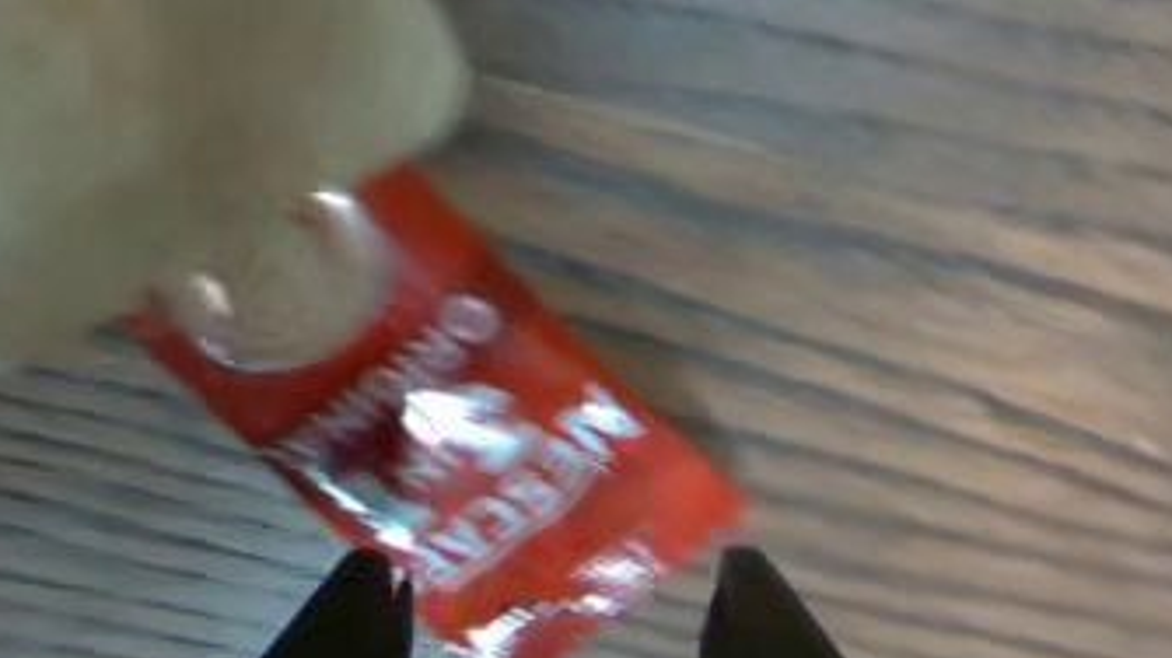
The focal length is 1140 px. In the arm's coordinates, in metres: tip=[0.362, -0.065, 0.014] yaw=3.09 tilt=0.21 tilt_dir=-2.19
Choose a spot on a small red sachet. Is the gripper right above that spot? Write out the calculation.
Small red sachet: pixel (456, 435)
Where the gripper would land: (516, 509)
Error right in the image ≈ -0.006 m
Error up in the image ≈ 0.008 m
Image right, in the arm's axes = (cos(yaw), sin(yaw)) = (cos(3.09), sin(3.09)) = (-0.999, 0.052)
Image up, in the arm's axes = (-sin(yaw), cos(yaw)) = (-0.052, -0.999)
Move = error right × image right + error up × image up = -0.006 × (-0.999, 0.052) + 0.008 × (-0.052, -0.999) = (0.006, -0.008) m
Goal = tip + move = (0.362, -0.065) + (0.006, -0.008) = (0.368, -0.073) m
Distance to move = √(0.006² + (-0.008)²) = 0.010 m
Lined up (within 0.02 m)? 0.010 < 0.02, so yes
